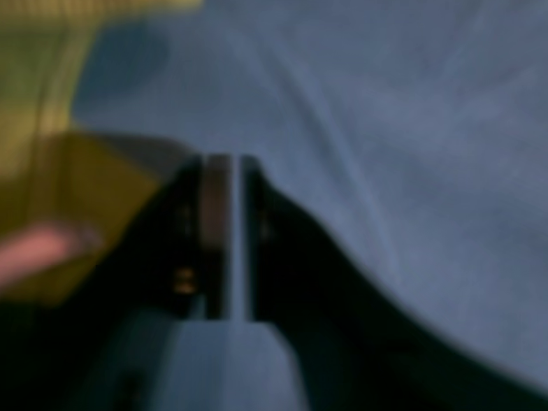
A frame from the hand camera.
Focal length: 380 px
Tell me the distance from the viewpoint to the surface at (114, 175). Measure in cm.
10.9 cm, roughly.

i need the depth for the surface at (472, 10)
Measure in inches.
It's roughly 5.4 in from the lens.

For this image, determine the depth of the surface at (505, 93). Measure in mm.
About 144 mm.

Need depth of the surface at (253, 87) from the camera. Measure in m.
The surface at (253, 87) sits about 0.125 m away.

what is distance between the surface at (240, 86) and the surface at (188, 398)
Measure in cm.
Approximately 10.9 cm.

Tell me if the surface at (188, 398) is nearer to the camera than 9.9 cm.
no

